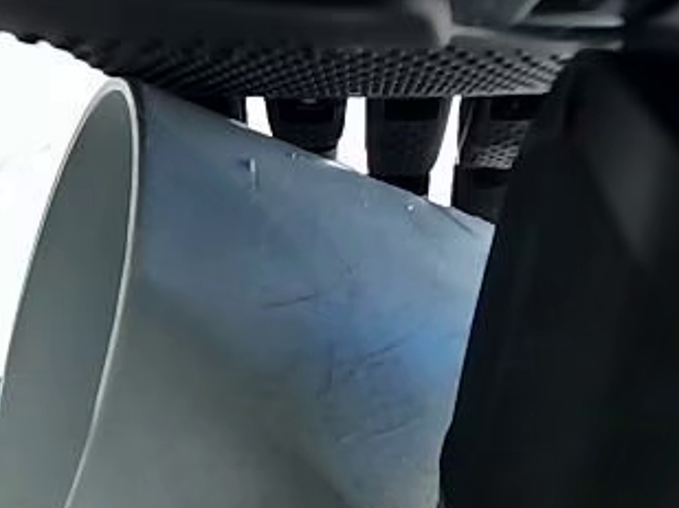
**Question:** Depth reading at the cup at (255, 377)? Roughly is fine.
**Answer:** 8 centimetres.

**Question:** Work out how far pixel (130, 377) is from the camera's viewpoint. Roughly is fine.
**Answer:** 7 centimetres.

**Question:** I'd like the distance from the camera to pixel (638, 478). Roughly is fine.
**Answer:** 6 centimetres.

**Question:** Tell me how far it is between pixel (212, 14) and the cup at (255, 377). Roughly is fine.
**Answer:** 4 centimetres.

